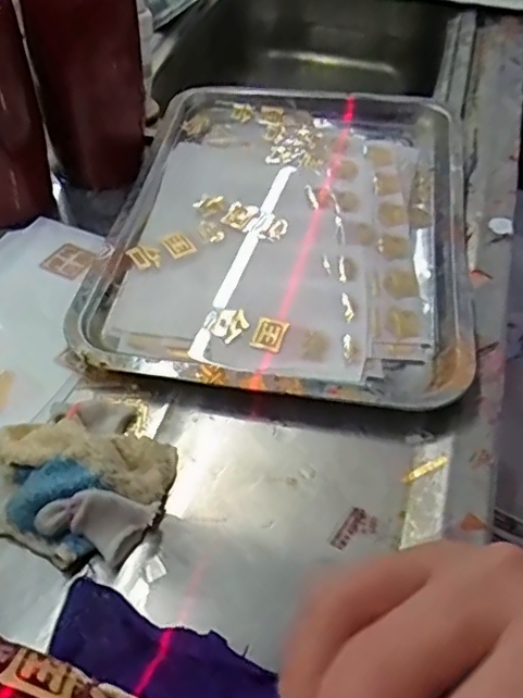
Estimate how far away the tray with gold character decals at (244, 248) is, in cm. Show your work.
Edges: (63, 323), (474, 320)
True size ≈ 31.5 cm
Size in the image = √((474 - 63)² + (323 - 320)²) = 411 px
Focal length ≈ 660 px
Depth = focal length × true size / size in the image = 660 × 31.5 / 411 = 50.6 cm
